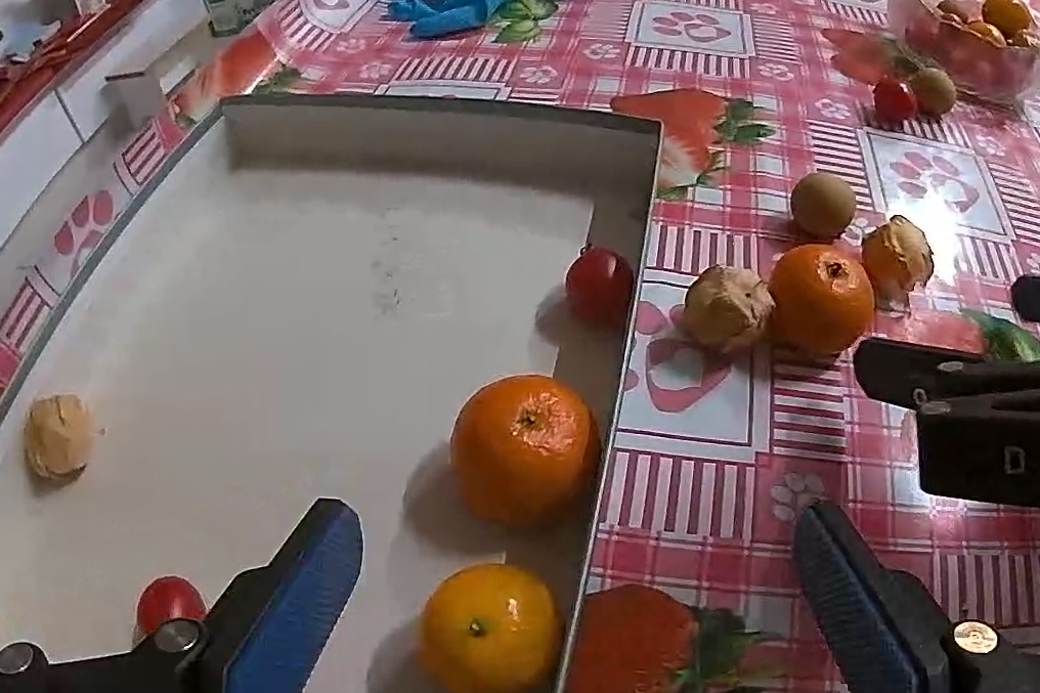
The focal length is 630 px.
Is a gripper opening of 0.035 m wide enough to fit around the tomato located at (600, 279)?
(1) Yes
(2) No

1

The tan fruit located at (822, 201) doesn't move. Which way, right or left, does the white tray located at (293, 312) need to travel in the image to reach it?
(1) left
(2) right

2

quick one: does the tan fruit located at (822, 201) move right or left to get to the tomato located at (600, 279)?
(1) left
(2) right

1

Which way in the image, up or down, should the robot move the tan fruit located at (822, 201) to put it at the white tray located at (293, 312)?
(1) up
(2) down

2

